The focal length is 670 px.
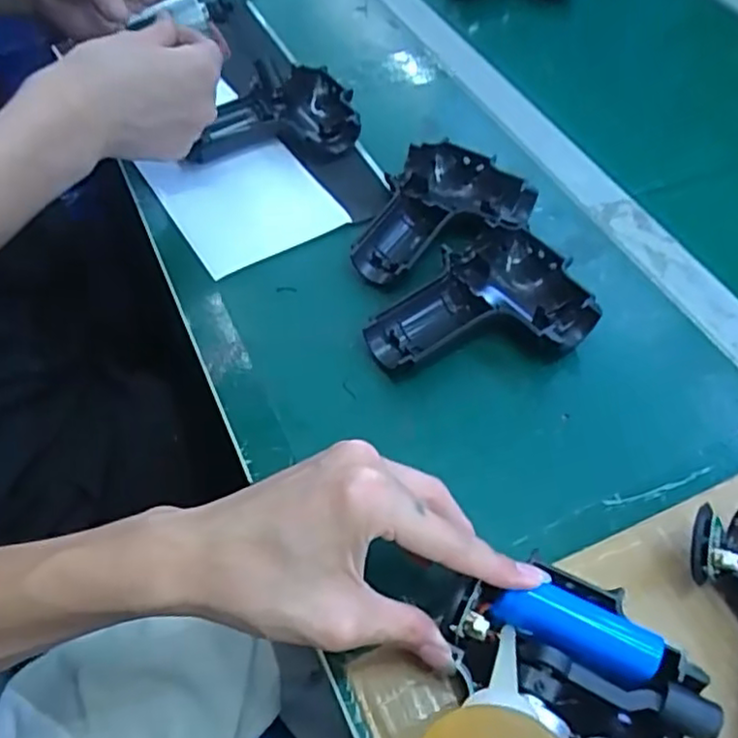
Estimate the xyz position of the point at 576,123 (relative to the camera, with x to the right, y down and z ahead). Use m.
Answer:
(0.265, -0.313, 0.856)

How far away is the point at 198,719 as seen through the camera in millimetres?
419

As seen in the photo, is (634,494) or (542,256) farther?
(542,256)

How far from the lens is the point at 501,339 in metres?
0.414

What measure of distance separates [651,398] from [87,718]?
388mm

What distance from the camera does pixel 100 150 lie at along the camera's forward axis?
1.367 feet

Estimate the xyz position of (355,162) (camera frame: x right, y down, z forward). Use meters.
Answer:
(-0.010, -0.162, 0.532)

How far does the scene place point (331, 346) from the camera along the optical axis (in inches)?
16.73

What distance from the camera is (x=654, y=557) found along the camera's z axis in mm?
333

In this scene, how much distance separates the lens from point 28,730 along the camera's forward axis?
1.352 ft

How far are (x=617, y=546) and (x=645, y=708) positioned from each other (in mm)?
87

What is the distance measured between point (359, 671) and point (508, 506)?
116mm

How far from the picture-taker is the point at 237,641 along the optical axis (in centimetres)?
42.7

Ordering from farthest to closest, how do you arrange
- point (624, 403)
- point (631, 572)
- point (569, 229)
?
point (569, 229) → point (624, 403) → point (631, 572)

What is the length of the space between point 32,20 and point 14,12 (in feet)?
0.057

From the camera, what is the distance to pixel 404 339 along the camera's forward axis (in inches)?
16.23

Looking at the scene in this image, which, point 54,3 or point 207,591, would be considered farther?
point 54,3

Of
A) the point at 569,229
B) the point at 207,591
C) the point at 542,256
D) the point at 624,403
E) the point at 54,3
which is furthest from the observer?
the point at 54,3

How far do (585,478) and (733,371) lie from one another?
13.0 centimetres

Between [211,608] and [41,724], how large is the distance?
0.249m

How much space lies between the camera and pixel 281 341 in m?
0.434

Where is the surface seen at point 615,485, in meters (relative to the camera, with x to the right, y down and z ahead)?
(0.134, 0.064, 0.359)

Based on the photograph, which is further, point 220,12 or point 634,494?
point 220,12
